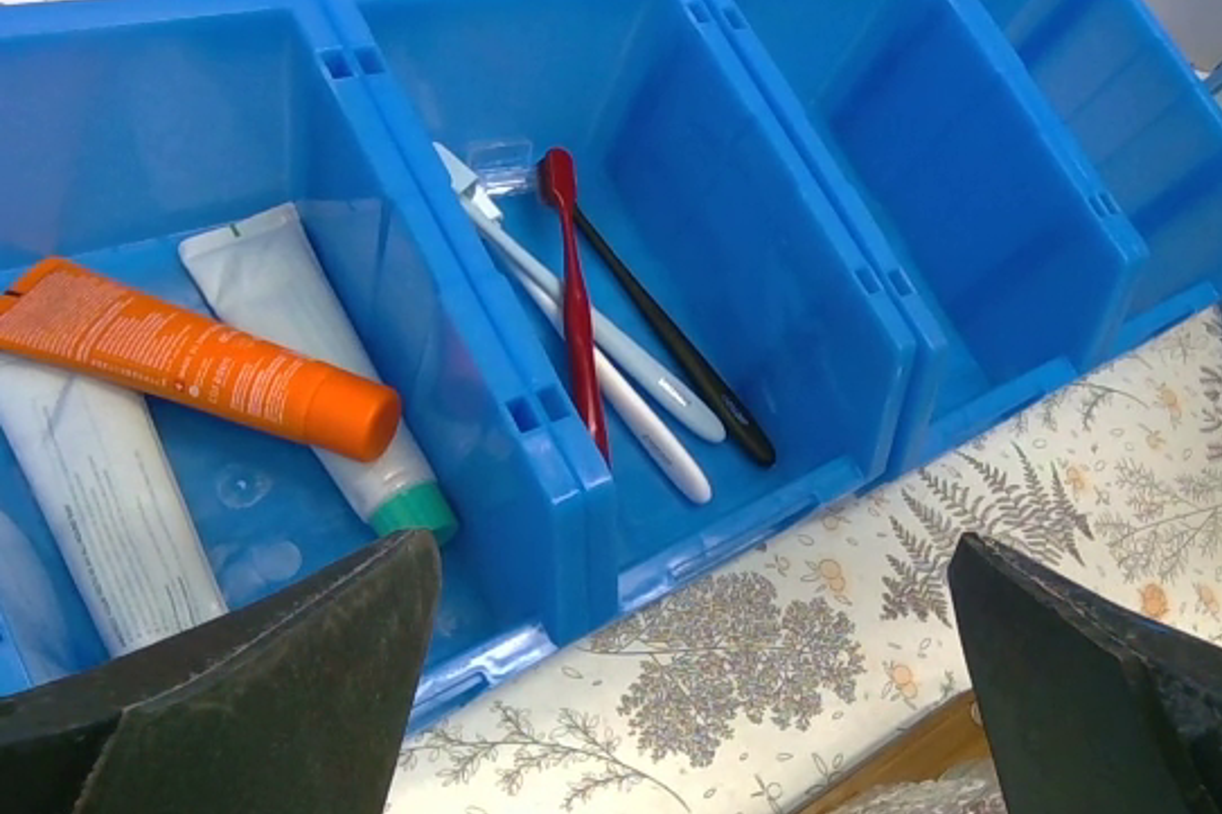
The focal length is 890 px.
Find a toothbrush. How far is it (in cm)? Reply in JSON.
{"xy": [673, 395], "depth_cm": 40.8}
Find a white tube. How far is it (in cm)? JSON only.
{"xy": [82, 438], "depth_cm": 30.1}
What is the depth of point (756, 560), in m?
0.410
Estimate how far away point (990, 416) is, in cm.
42.7
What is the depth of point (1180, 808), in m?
0.079
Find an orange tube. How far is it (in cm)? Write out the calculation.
Location: (68, 316)
Opposite edges: (185, 405), (211, 321)
Span in pixels = √((211 − 185)² + (405 − 321)²) = 88 px
Physical span ≈ 3.1 cm
Distance from the camera = focal length × physical span ÷ span in pixels = 890 × 3.1 ÷ 88 = 31.4 cm
